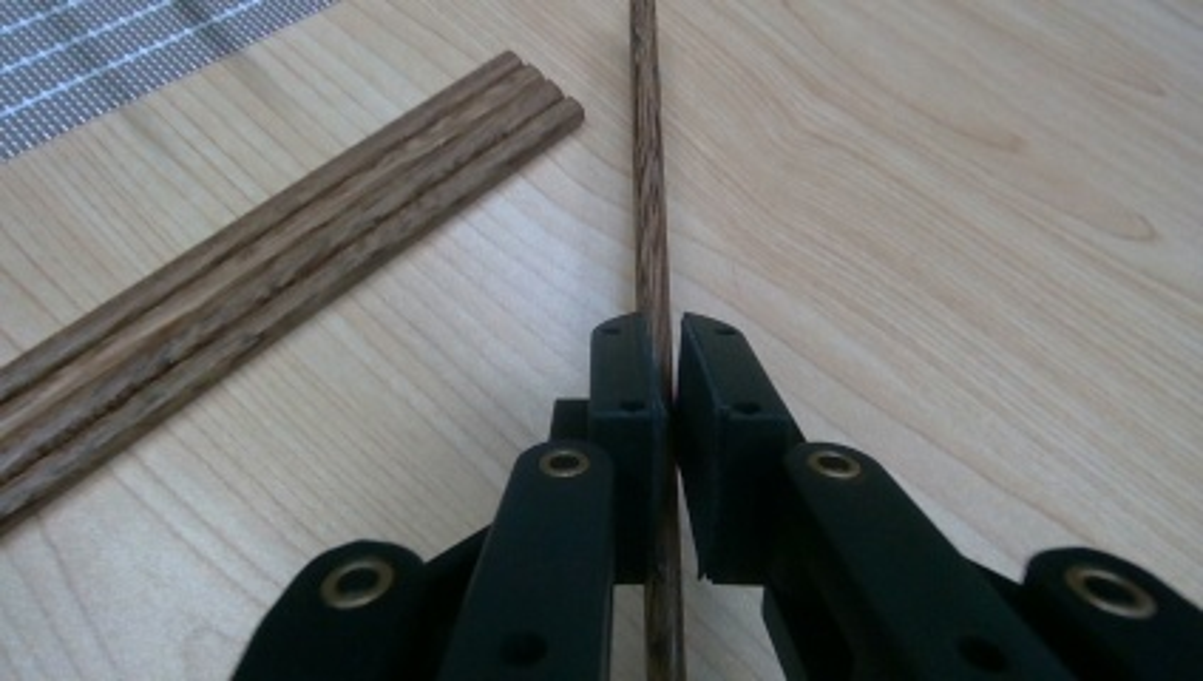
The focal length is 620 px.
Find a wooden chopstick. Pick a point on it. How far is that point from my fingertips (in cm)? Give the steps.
Where the fingertips would meet: at (648, 387), depth ≈ 11.2 cm
Wooden chopstick: at (486, 154), depth ≈ 14.6 cm
Ahead = object depth - fingertip depth = 14.6 - 11.2 = 3.4 cm
Right of the fingertips ≈ -3.6 cm
Down from the fingertips ≈ -5.3 cm
Straight-line distance = √(ahead² + right² + down²) = √(3.4² + (-3.6)² + (-5.3)²) = 7.3 cm
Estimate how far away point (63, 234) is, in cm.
12.9
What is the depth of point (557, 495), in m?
0.067
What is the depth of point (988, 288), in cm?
15.3
